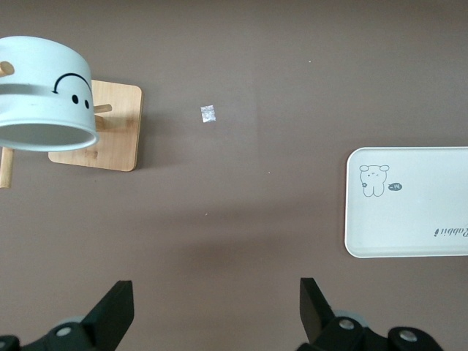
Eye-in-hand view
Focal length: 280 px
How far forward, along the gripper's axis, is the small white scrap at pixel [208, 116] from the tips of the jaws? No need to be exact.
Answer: Estimated 39 centimeters.
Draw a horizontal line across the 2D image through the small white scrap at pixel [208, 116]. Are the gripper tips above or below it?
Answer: In the 2D image, the gripper tips are below the small white scrap at pixel [208, 116].
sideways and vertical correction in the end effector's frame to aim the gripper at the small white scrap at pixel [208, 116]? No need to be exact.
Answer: You'd move 4 centimeters left and 15 centimeters up.
